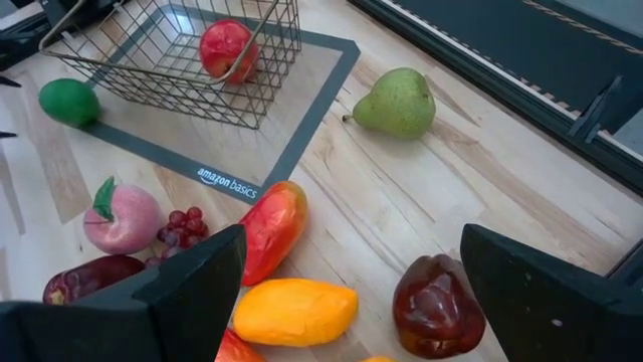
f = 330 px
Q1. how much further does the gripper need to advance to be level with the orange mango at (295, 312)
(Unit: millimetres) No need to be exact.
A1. approx. 131 millimeters

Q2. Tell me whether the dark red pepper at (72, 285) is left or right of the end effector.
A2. left

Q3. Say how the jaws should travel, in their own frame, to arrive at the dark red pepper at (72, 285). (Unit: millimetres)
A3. 240 millimeters left, 134 millimeters down, 147 millimeters forward

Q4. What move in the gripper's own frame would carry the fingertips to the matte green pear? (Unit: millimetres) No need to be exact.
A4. 65 millimeters right, 3 millimeters up, 268 millimeters forward

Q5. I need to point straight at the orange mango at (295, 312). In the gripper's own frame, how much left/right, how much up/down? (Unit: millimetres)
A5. 36 millimeters left, 149 millimeters down

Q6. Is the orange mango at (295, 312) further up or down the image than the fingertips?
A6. down

